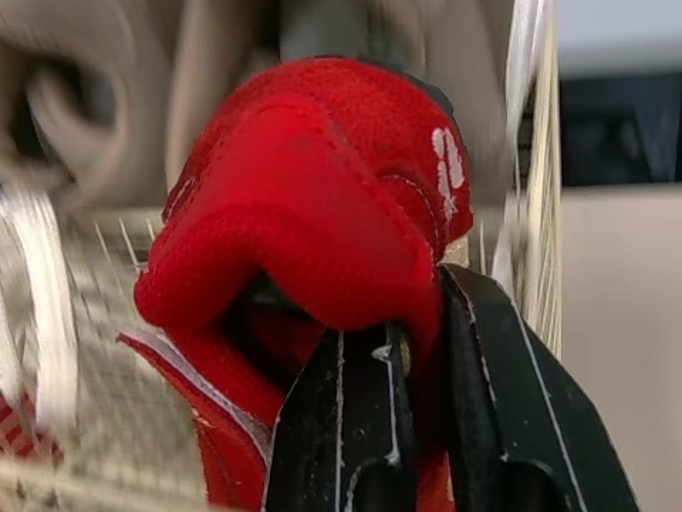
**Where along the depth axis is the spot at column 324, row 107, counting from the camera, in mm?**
It's 81 mm away.

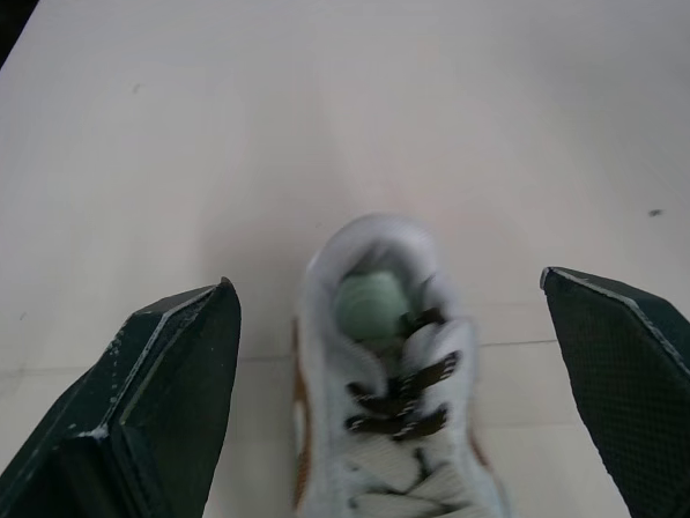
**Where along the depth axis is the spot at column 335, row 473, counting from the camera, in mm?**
It's 130 mm away.

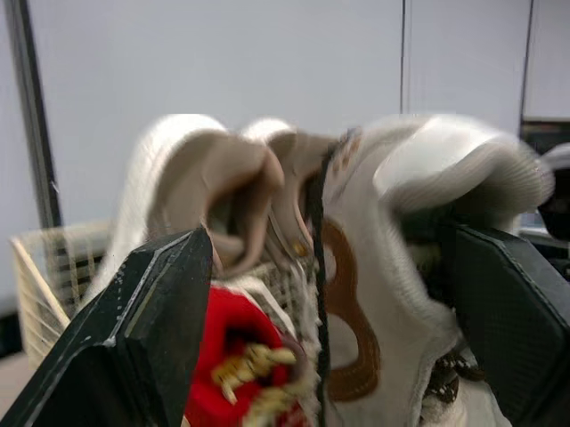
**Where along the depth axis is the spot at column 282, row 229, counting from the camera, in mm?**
It's 282 mm away.

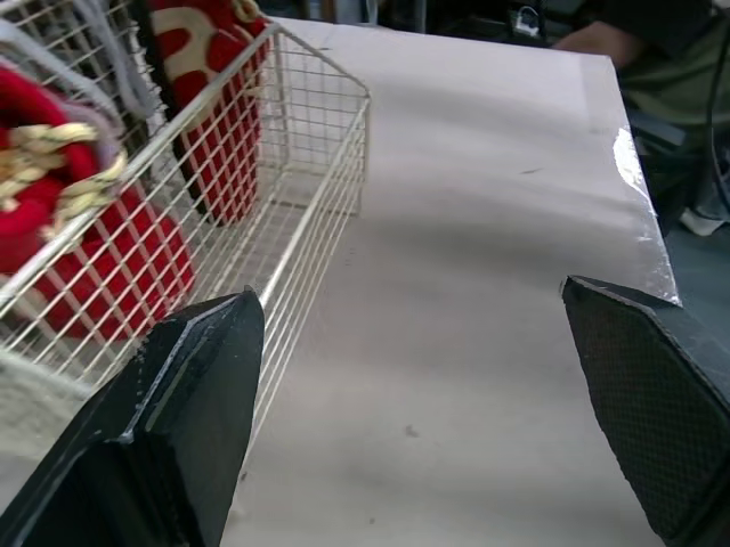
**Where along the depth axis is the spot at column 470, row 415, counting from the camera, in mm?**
It's 260 mm away.

